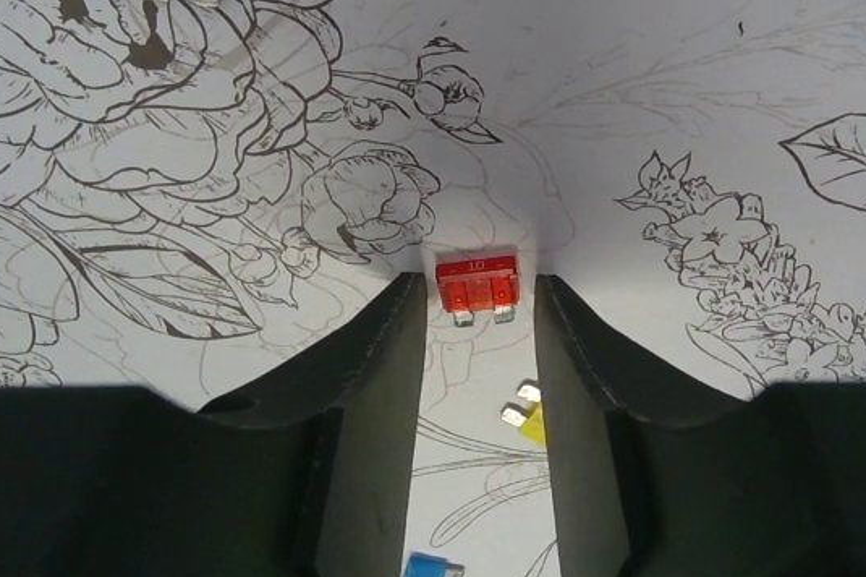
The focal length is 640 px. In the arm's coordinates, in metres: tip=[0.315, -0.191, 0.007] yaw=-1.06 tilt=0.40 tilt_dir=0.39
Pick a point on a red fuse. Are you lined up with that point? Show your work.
Red fuse: pixel (481, 284)
Going straight down, the gripper lands at: (458, 285)
Offset right in the image ~ 0.006 m
Offset up in the image ~ 0.000 m
Image right, in the arm's axes = (cos(yaw), sin(yaw)) = (cos(-1.06), sin(-1.06)) = (0.489, -0.872)
Image up, in the arm's axes = (-sin(yaw), cos(yaw)) = (0.872, 0.489)
Move = offset right * image right + offset up * image up = 0.006 * (0.489, -0.872) + 0.000 * (0.872, 0.489) = (0.003, -0.005) m
Goal = tip + move = (0.315, -0.191) + (0.003, -0.005) = (0.318, -0.196) m
Length of the move = sqrt(0.003**2 + (-0.005)**2) = 0.006 m
Lined up (within 0.02 m)? 0.006 < 0.02, so yes
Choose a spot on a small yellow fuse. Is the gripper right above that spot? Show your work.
Small yellow fuse: pixel (525, 417)
Going straight down, the gripper lands at: (458, 285)
Offset right in the image ~ 0.018 m
Offset up in the image ~ -0.046 m
Image right, in the arm's axes = (cos(yaw), sin(yaw)) = (cos(-1.06), sin(-1.06)) = (0.489, -0.872)
Image up, in the arm's axes = (-sin(yaw), cos(yaw)) = (0.872, 0.489)
Move = offset right * image right + offset up * image up = 0.018 * (0.489, -0.872) + (-0.046) * (0.872, 0.489) = (-0.031, -0.038) m
Goal = tip + move = (0.315, -0.191) + (-0.031, -0.038) = (0.284, -0.229) m
Length of the move = sqrt((-0.031)**2 + (-0.038)**2) = 0.049 m
Lined up (within 0.02 m)? 0.049 >= 0.02, so no
